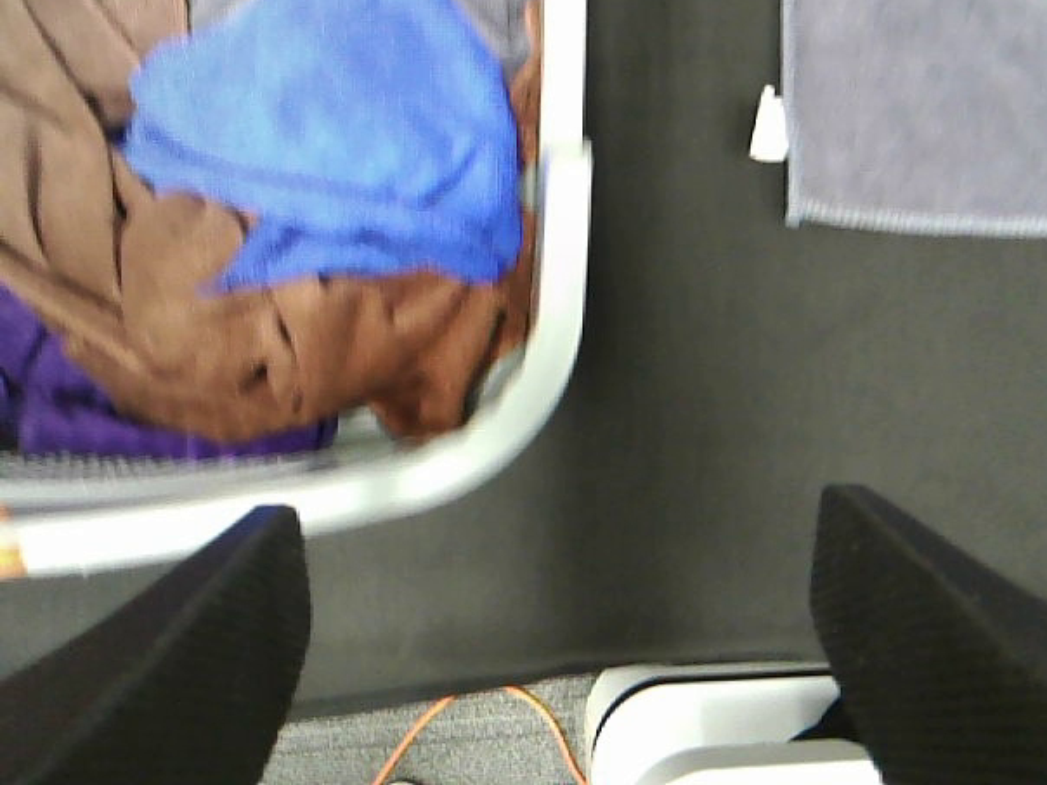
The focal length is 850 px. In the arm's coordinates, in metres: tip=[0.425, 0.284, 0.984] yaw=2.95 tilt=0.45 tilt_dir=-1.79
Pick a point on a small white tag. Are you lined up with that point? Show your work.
Small white tag: at (768, 136)
Going straight down, the gripper lands at: (531, 455)
Gap right in the image ≈ 0.104 m
Gap up in the image ≈ 0.145 m
Image right, in the arm's axes = (cos(yaw), sin(yaw)) = (cos(2.95), sin(2.95)) = (-0.982, 0.190)
Image up, in the arm's axes = (-sin(yaw), cos(yaw)) = (-0.190, -0.982)
Move = gap right · image right + gap up · image up = 0.104 · (-0.982, 0.190) + 0.145 · (-0.190, -0.982) = (-0.130, -0.123) m
Target = tip + move = (0.425, 0.284) + (-0.130, -0.123) = (0.295, 0.161) m
Length of the move = √((-0.130)² + (-0.123)²) = 0.179 m
Lined up (within 0.02 m)? 0.179 ≥ 0.02, so no
